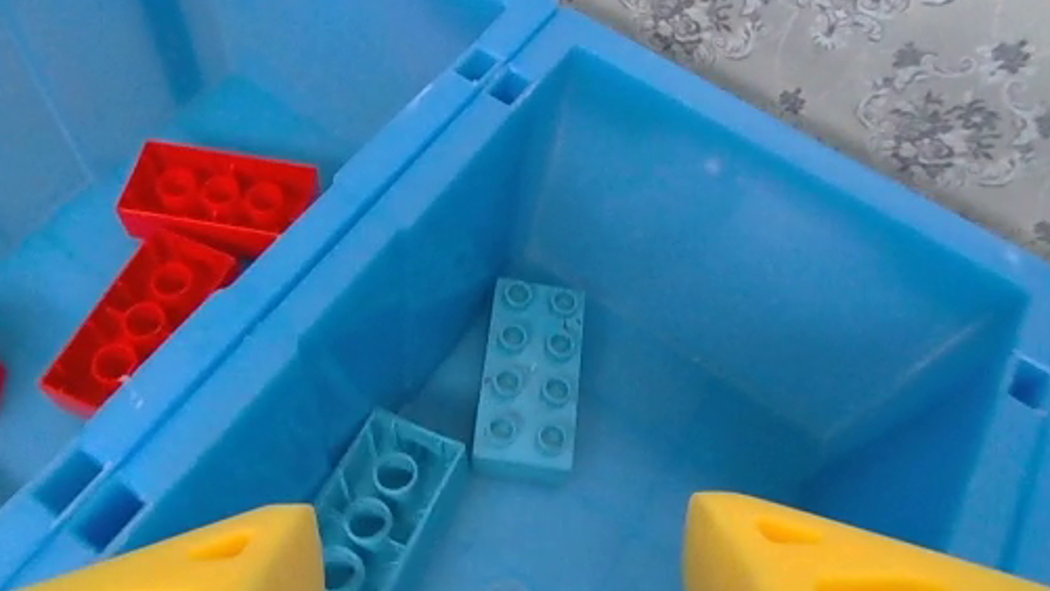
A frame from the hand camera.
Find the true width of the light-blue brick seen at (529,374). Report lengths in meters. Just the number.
0.032
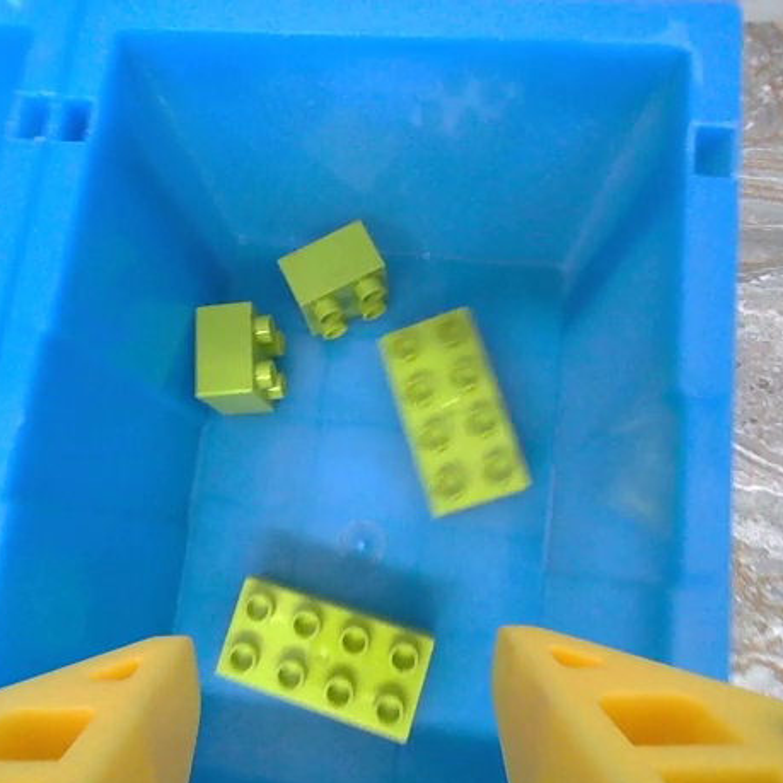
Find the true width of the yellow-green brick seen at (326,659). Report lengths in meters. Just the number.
0.033
